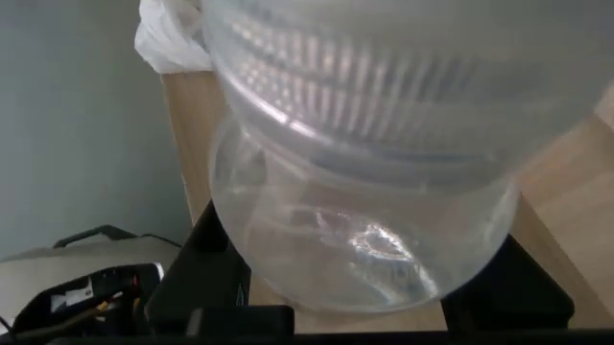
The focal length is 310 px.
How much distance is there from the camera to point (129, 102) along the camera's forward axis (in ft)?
4.361

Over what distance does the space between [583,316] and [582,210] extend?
0.140m

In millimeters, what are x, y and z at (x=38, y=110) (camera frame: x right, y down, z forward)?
(-1053, -245, 1227)

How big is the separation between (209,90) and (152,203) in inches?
30.46

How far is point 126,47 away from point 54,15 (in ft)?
1.116

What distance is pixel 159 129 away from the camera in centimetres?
129.0

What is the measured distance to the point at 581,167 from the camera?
40.3cm

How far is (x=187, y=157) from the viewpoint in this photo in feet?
1.463

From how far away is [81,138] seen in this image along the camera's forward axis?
1.200 m

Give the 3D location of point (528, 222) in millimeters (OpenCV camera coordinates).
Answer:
(333, 75, 464)

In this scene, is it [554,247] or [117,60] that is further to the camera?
[117,60]

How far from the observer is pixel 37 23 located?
4.627 ft

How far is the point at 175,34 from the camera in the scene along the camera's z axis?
1.498 ft

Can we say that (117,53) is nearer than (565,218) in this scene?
No

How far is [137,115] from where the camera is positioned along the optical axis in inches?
51.27

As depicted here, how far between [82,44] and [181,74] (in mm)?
1300

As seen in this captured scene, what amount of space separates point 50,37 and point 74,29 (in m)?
0.106

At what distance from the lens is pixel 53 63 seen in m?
1.348

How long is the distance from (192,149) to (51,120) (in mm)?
1141

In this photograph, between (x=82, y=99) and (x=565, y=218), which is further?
(x=82, y=99)

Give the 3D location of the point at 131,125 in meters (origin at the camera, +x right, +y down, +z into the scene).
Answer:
(-0.711, -0.195, 1.278)
